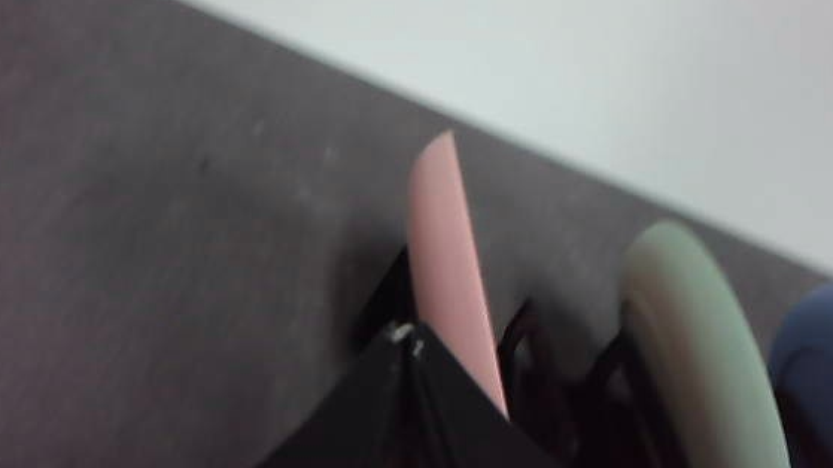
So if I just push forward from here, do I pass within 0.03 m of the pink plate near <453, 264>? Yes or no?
No.

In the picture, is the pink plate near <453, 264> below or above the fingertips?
Above.

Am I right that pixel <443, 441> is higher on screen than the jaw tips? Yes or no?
No.

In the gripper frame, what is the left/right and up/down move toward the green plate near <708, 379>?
0.139 m right, 0.124 m down.

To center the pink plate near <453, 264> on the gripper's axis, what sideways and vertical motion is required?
0.018 m right, 0.052 m down.

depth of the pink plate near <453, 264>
0.267 m.

